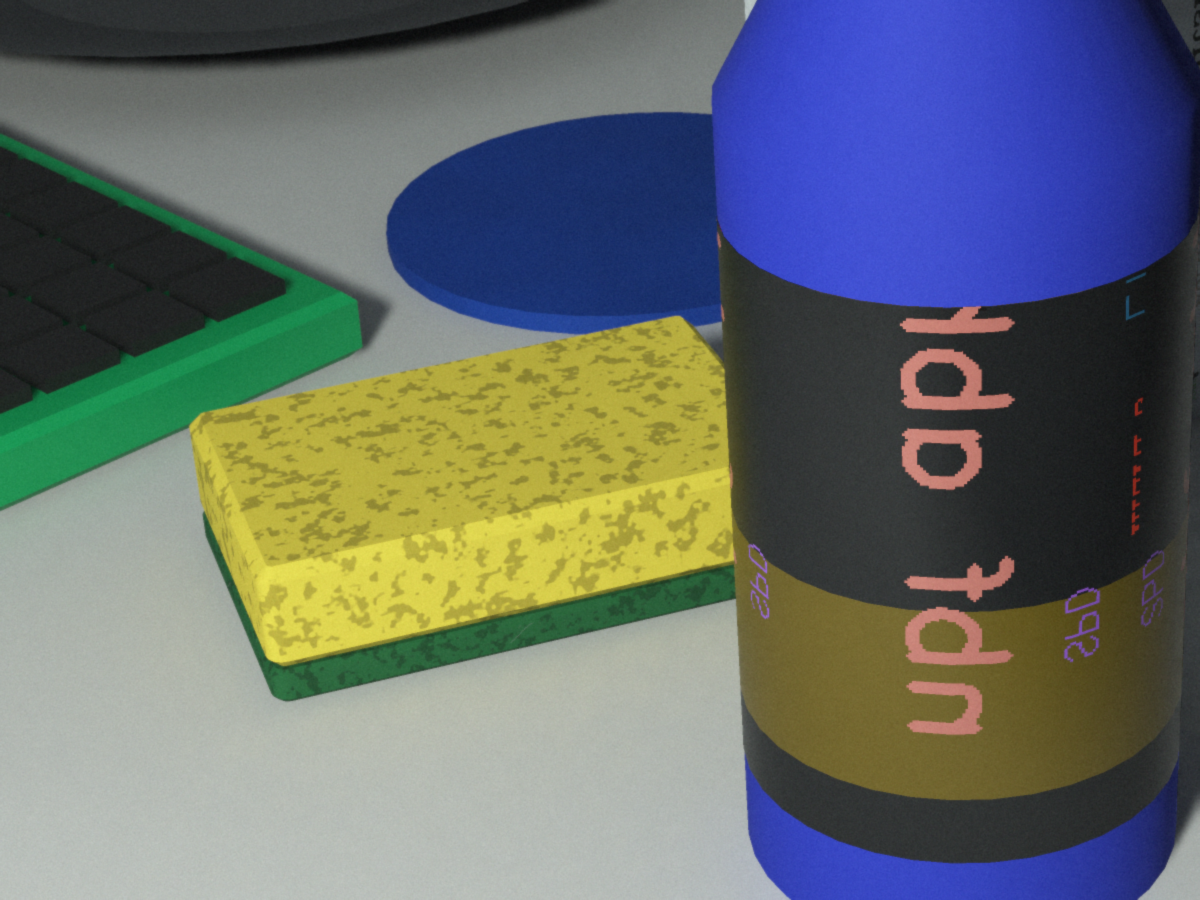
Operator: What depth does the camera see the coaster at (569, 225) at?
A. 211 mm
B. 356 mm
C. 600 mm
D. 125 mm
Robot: C
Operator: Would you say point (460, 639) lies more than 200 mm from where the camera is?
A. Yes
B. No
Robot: A
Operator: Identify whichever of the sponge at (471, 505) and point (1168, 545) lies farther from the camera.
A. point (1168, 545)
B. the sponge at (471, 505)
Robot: B
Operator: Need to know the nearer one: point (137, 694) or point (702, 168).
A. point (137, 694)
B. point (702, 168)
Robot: A
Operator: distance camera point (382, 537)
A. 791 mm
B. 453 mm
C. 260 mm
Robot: B
